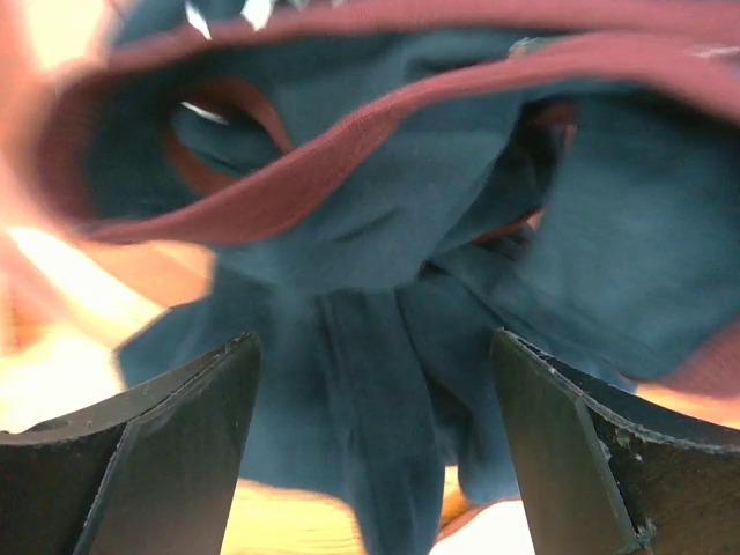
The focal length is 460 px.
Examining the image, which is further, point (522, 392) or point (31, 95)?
point (31, 95)

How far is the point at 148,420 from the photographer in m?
0.077

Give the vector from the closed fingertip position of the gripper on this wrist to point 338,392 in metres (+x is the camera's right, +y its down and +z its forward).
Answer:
(-0.012, 0.018, 0.004)

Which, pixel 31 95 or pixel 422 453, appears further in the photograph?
pixel 31 95

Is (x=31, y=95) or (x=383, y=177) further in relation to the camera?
(x=31, y=95)

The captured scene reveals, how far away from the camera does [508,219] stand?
0.462 ft

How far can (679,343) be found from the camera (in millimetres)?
117

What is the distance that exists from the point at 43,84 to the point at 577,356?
25.0 centimetres

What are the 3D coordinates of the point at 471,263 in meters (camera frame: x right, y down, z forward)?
(0.030, -0.007, 0.147)

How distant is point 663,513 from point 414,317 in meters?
0.098

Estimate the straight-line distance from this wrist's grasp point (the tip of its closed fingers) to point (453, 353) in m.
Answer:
0.027

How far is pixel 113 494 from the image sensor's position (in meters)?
0.066

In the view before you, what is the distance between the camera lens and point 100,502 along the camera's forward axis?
2.50 inches

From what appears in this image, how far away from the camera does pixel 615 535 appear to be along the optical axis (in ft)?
0.240

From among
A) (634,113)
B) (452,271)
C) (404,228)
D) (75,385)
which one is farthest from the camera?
(75,385)

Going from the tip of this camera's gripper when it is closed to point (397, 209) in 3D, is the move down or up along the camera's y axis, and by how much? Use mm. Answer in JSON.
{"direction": "up", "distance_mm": 38}

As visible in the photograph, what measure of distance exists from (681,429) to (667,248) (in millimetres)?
58

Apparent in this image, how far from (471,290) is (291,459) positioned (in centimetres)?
8.7

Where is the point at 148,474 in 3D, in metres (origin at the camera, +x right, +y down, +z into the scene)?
(-0.039, 0.032, 0.076)

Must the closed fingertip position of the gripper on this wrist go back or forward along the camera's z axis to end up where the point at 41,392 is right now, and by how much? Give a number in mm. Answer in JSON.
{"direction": "forward", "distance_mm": 124}

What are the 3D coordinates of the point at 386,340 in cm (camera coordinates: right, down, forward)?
(0.3, 1.9, 15.2)

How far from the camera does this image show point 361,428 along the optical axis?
0.491 feet

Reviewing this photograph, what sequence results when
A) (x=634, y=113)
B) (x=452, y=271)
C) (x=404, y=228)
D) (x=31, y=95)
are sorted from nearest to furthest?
(x=634, y=113), (x=404, y=228), (x=452, y=271), (x=31, y=95)

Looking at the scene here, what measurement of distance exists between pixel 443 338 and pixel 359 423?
0.131ft

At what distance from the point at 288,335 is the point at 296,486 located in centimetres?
5.5

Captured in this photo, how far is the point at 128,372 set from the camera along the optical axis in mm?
164

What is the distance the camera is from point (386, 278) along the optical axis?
133mm
